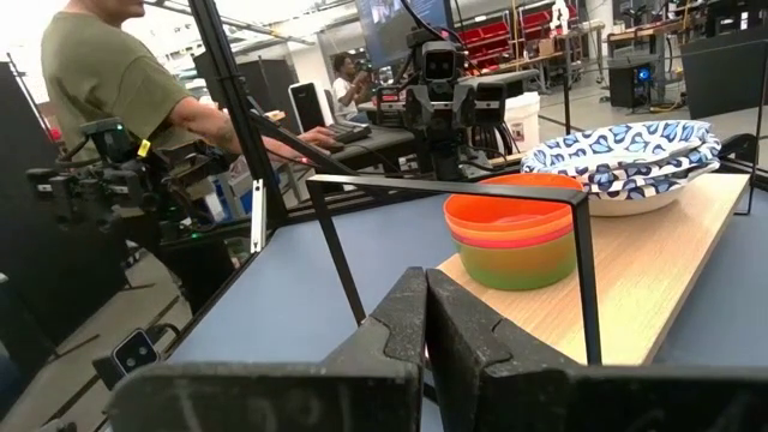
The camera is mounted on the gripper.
Prompt: whats the distance to the small green plastic bowl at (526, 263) from the gripper fingers
Response: roughly 21.1 centimeters

